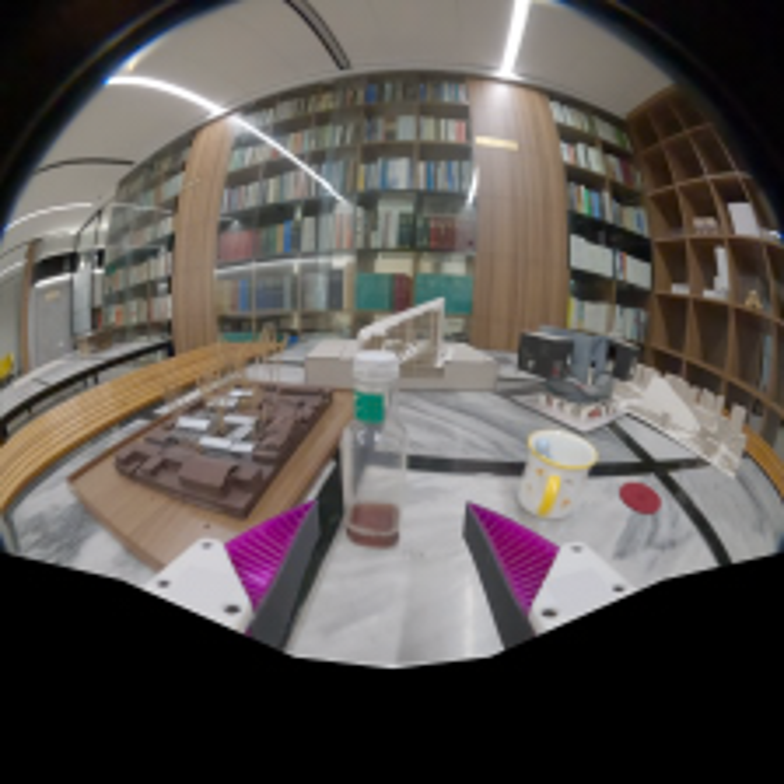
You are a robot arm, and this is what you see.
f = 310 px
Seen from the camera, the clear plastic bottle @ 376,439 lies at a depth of twenty-seven centimetres.
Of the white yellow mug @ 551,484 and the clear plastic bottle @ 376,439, the clear plastic bottle is taller.
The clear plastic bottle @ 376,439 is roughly five centimetres across.
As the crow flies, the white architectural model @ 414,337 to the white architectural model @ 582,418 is fifty-four centimetres.
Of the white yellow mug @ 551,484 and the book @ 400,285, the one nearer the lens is the white yellow mug.
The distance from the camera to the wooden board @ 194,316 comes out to two hundred fifty-five centimetres.
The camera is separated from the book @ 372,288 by two hundred twenty-four centimetres.
